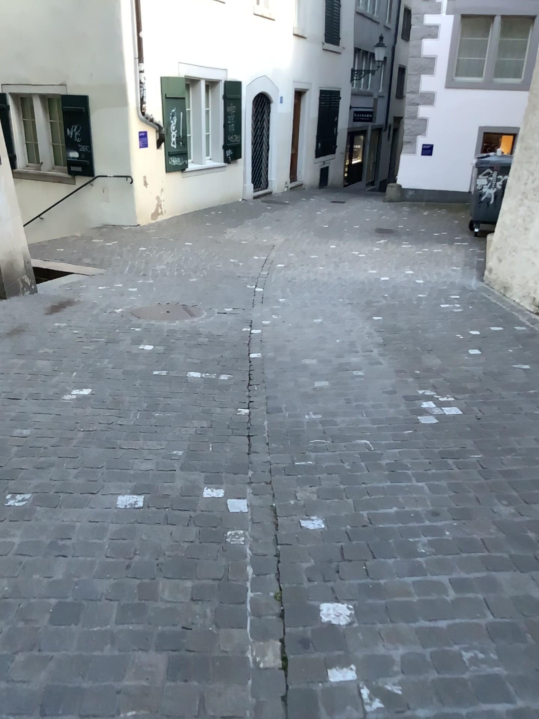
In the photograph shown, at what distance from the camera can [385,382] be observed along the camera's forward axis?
3946mm

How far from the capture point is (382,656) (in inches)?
66.5

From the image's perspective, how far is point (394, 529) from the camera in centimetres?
230

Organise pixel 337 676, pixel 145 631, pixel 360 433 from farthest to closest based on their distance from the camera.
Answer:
1. pixel 360 433
2. pixel 145 631
3. pixel 337 676

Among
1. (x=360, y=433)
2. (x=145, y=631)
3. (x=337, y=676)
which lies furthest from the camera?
(x=360, y=433)

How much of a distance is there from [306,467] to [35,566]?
1.27 metres

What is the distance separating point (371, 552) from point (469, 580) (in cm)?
34

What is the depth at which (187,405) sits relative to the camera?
3.52m

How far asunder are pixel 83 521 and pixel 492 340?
12.1 ft

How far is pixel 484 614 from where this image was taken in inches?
73.1

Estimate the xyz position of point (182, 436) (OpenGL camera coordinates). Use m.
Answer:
(-0.45, -0.40, -3.10)

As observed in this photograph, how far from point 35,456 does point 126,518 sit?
72cm

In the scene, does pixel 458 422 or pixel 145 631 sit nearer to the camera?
pixel 145 631

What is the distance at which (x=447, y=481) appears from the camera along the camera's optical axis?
2.66 metres

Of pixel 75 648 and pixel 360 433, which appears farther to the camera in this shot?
pixel 360 433

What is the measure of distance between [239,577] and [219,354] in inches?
104

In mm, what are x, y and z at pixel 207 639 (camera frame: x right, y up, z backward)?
(-179, -811, -1747)

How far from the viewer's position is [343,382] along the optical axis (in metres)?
3.96

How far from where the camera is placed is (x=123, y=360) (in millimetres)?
4265

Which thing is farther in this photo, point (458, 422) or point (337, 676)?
point (458, 422)

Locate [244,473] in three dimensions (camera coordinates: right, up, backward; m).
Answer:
(-0.11, -0.52, -2.75)

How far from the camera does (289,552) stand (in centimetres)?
217

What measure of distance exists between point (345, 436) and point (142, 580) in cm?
148
